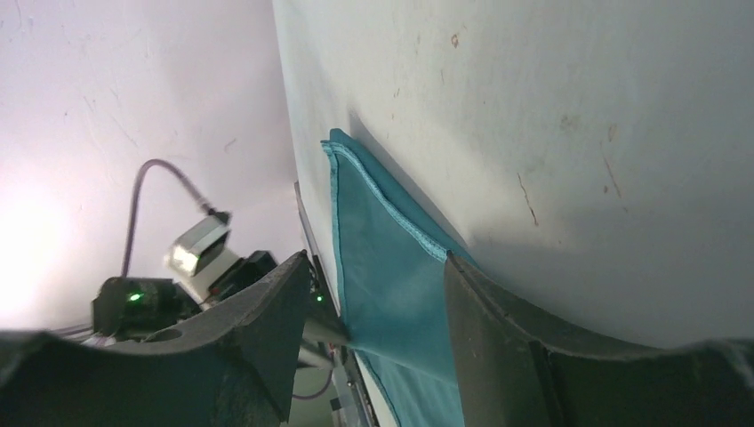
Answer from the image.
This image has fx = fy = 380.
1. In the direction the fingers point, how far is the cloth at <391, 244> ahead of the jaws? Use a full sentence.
For the fingertips to be even with the cloth at <391, 244>, the arm must advance 46 millimeters.
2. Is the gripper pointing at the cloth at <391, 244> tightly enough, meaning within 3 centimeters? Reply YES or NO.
NO
